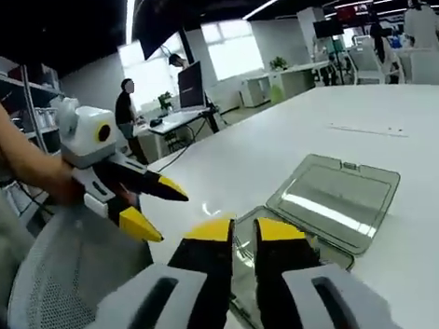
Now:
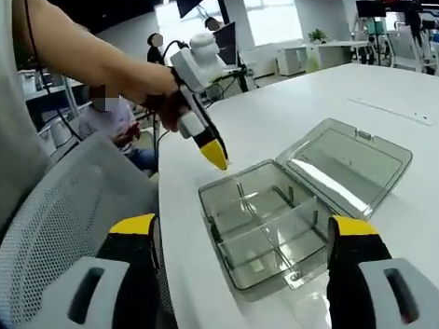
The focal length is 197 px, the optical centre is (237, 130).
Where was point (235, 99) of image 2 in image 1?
[207, 141]
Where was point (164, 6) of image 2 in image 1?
[127, 46]
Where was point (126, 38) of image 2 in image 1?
[91, 82]
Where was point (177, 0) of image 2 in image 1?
[140, 40]
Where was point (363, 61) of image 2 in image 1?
[325, 80]
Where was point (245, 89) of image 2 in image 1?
[216, 128]
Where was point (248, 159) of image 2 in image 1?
[235, 205]
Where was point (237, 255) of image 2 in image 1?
[250, 305]
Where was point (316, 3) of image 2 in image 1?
[274, 30]
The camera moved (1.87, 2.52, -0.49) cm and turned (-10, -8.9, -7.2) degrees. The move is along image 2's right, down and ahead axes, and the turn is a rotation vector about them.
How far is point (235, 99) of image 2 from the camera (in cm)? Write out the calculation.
Same point in image 1: (207, 141)
Lens distortion: small
Corrected for the turn = (207, 141) rotated by (10, 8.9, 7.2) degrees = (239, 105)
Disparity in y = 105 - 99 = 6 px, too small to triangulate
Depth by eye ≈ 85.3 cm
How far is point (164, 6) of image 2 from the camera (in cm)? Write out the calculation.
Same point in image 1: (127, 46)
Lens distortion: too large to triangulate
Depth by eye ≈ 350.2 cm
